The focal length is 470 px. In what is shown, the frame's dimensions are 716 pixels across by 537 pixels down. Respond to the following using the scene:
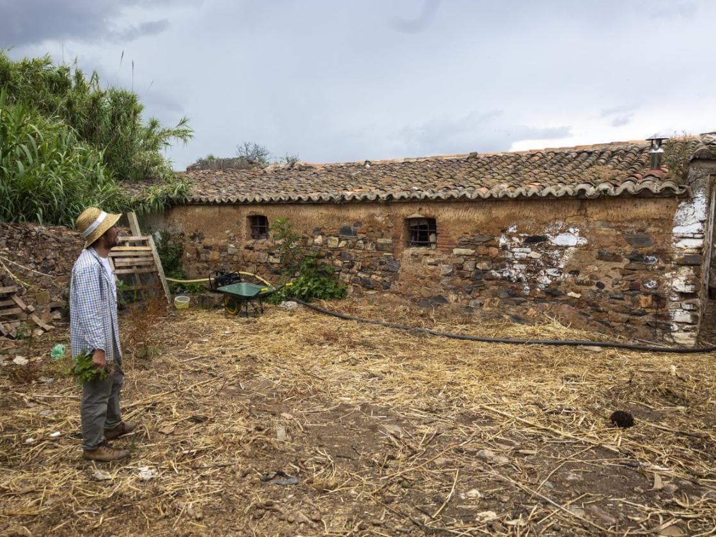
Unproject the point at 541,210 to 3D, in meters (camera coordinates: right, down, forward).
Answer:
(2.95, -0.94, 7.58)

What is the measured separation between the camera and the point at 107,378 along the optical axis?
349cm

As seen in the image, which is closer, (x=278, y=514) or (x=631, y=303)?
(x=278, y=514)

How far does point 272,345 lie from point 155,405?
2406mm

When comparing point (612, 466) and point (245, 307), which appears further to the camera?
point (245, 307)

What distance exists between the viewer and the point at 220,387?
208 inches

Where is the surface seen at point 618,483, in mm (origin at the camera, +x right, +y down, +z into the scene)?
(1916, 1584, 3473)

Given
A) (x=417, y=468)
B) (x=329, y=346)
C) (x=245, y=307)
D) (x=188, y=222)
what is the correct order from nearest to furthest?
(x=417, y=468) < (x=329, y=346) < (x=245, y=307) < (x=188, y=222)

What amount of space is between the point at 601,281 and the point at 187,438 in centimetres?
630

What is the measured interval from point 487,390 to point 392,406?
3.78ft

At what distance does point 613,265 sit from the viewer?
717cm

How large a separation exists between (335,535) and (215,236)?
30.6ft

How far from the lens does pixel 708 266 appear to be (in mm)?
8366

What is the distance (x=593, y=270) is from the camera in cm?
732

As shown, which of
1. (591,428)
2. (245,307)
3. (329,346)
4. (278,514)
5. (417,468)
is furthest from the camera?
(245,307)

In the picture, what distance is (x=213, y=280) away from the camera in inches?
357

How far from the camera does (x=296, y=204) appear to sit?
32.9 feet

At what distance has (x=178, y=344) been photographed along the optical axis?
273 inches

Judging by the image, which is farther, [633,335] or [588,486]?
[633,335]

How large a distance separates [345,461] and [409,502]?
27.2 inches

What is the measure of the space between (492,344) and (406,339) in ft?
4.21

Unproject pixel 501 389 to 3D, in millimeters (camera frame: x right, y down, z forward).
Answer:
(1606, 1358, 5258)

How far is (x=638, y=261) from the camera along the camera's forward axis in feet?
22.9
